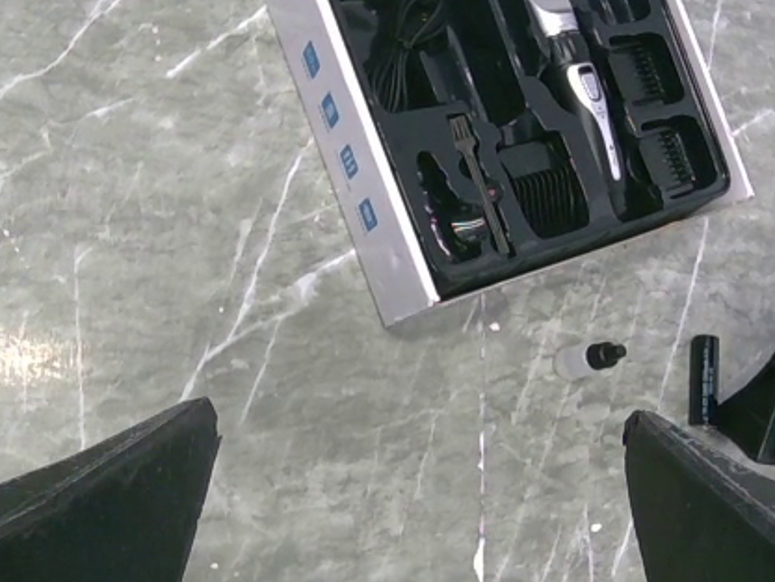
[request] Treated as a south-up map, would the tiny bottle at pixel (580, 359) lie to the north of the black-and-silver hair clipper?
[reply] yes
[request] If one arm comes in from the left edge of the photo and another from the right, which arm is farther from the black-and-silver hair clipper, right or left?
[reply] left
